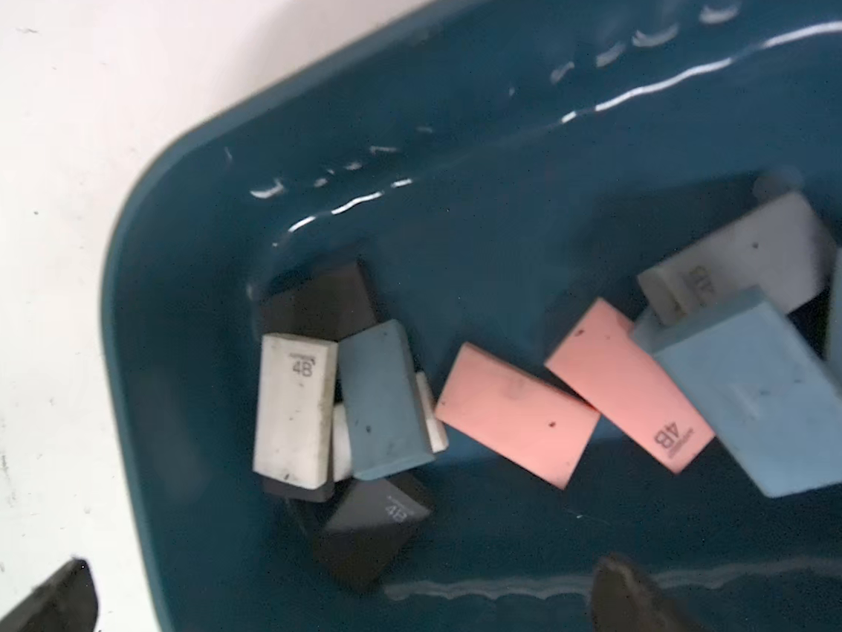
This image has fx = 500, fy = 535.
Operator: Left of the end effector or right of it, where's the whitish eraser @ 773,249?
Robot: right
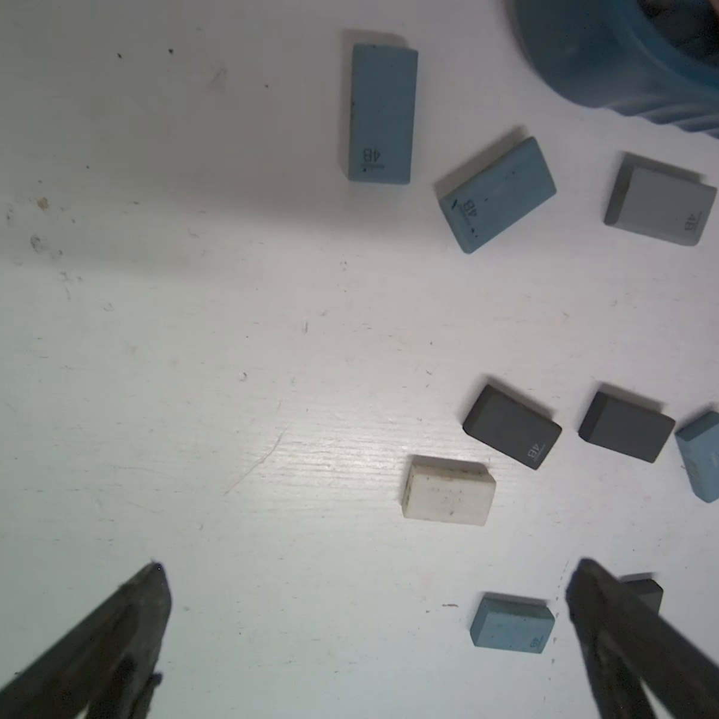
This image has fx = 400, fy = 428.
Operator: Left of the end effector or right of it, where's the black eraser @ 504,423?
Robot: right
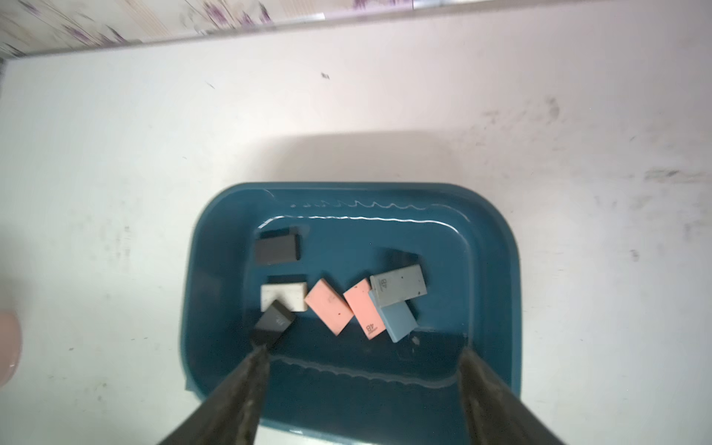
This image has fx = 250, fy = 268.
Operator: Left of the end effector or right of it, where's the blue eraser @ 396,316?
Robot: right
